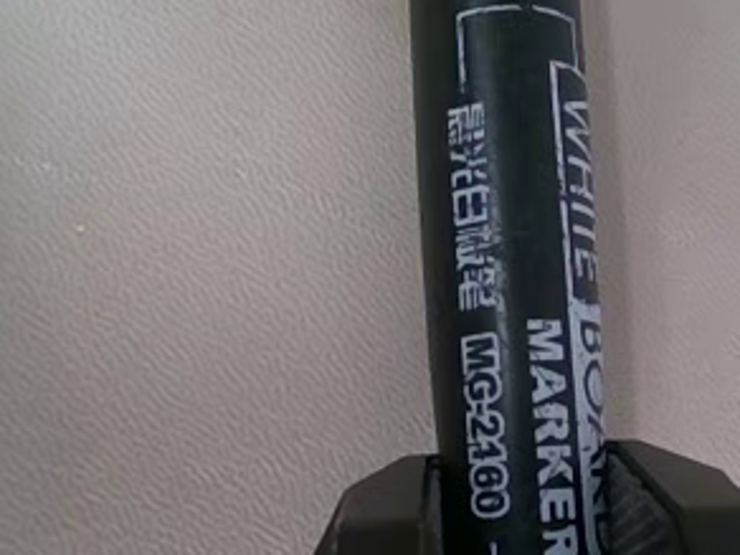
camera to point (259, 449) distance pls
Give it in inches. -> 4.2 in
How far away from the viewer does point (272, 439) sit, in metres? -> 0.108 m
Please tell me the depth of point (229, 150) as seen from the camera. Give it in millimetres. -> 116 mm
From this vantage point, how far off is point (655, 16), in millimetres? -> 123 mm
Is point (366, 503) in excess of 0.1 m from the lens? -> No
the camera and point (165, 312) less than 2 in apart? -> No
